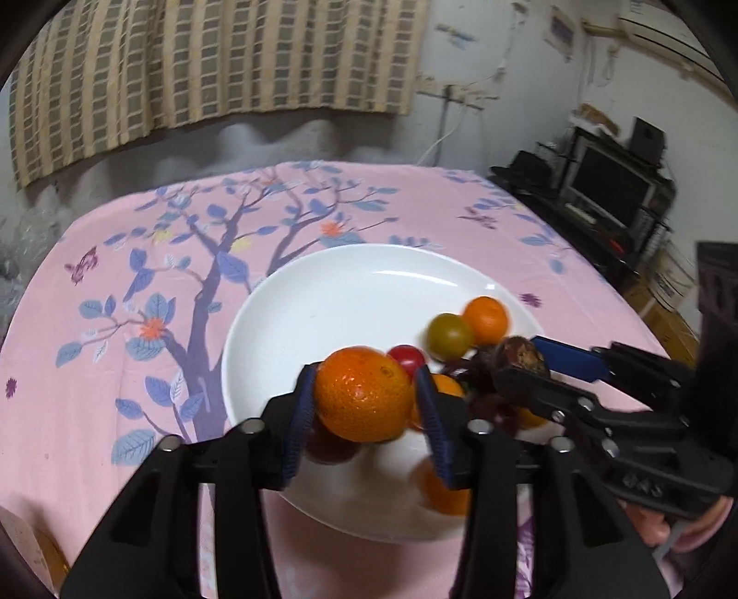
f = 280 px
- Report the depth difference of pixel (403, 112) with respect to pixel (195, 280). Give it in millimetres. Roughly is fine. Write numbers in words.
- four hundred eighty-six millimetres
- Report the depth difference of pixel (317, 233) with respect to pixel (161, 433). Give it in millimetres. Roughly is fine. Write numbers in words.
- one hundred eighty-one millimetres
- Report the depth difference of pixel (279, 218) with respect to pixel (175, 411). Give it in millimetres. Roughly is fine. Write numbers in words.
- one hundred eighty-two millimetres
